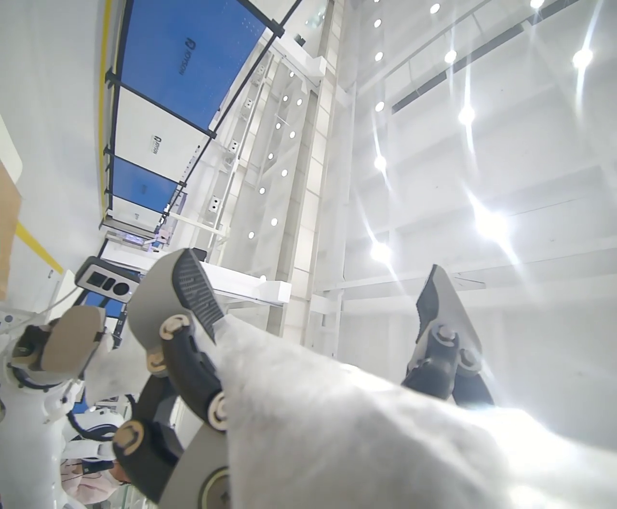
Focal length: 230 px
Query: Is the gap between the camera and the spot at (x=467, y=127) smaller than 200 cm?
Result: No.
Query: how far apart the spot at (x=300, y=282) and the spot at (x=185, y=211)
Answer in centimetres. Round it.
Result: Approx. 370 cm.
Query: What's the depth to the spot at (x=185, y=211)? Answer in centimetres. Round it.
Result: Approx. 620 cm.
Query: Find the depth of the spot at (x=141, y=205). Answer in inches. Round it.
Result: Approx. 159 in.
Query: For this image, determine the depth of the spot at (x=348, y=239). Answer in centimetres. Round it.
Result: Approx. 584 cm.
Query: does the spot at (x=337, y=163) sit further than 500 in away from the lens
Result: No.
